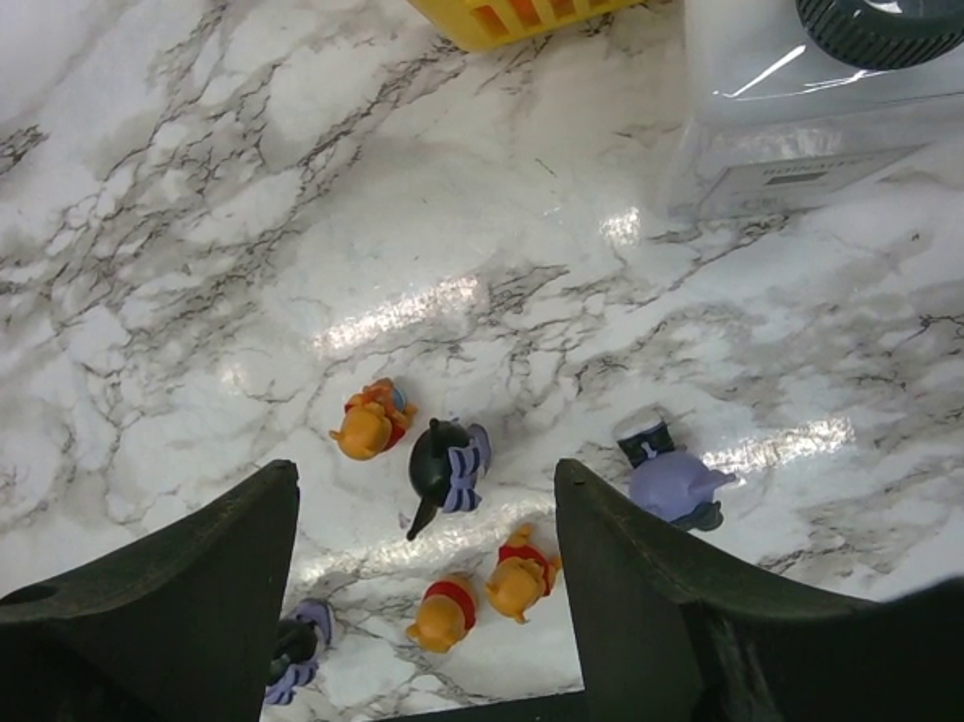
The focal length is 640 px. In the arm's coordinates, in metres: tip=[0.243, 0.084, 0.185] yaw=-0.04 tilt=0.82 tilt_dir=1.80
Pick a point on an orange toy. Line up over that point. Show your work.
Orange toy: at (370, 421)
Spot straight below the gripper: (533, 401)
Offset right in the picture ≈ -0.067 m
Offset up in the picture ≈ -0.007 m
Picture right, in the arm's axes = (cos(yaw), sin(yaw)) = (cos(-0.04), sin(-0.04)) = (0.999, -0.040)
Picture up, in the arm's axes = (-sin(yaw), cos(yaw)) = (0.040, 0.999)
Move = offset right × picture right + offset up × picture up = -0.067 × (0.999, -0.040) + (-0.007) × (0.040, 0.999) = (-0.067, -0.004) m
Target = tip + move = (0.243, 0.084) + (-0.067, -0.004) = (0.176, 0.080) m
Length of the move = √((-0.067)² + (-0.004)²) = 0.067 m
Already lined up (within 0.02 m)? 0.067 ≥ 0.02, so no
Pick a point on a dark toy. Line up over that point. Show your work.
Dark toy: at (444, 465)
Spot straight below the gripper: (533, 401)
Offset right in the picture ≈ -0.029 m
Offset up in the picture ≈ -0.023 m
Picture right, in the arm's axes = (cos(yaw), sin(yaw)) = (cos(-0.04), sin(-0.04)) = (0.999, -0.040)
Picture up, in the arm's axes = (-sin(yaw), cos(yaw)) = (0.040, 0.999)
Move = offset right × picture right + offset up × picture up = -0.029 × (0.999, -0.040) + (-0.023) × (0.040, 0.999) = (-0.030, -0.022) m
Target = tip + move = (0.243, 0.084) + (-0.030, -0.022) = (0.213, 0.062) m
Length of the move = √((-0.030)² + (-0.022)²) = 0.037 m
Already lined up (within 0.02 m)? 0.037 ≥ 0.02, so no
